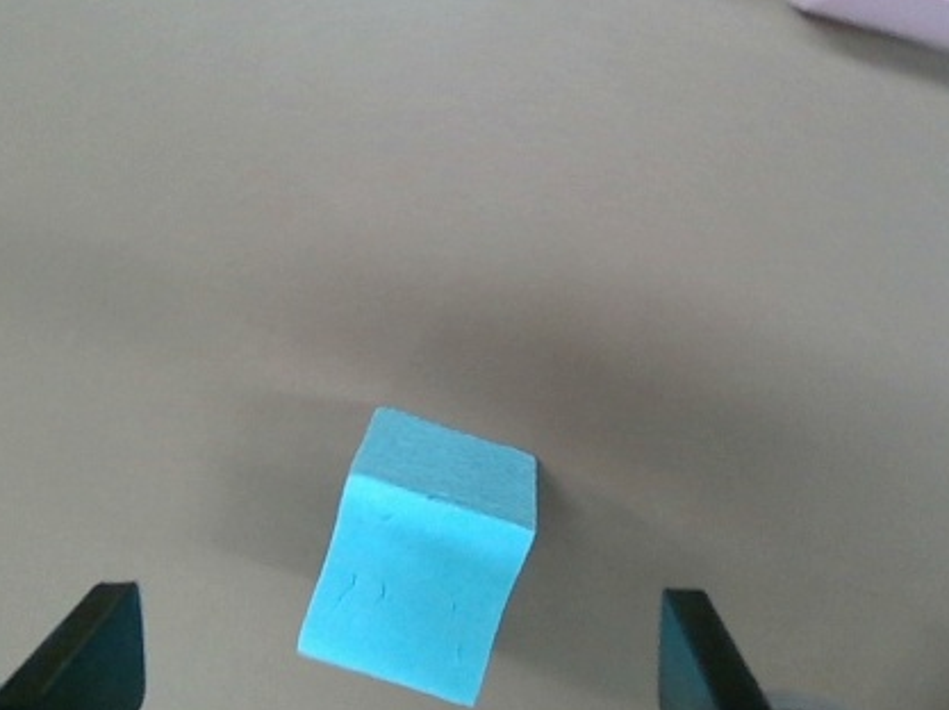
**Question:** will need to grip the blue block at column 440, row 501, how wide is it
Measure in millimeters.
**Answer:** 55 mm

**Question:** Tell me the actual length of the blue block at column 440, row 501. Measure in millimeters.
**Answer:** 82 mm

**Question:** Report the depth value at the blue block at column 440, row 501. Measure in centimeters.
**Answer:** 26.0 cm

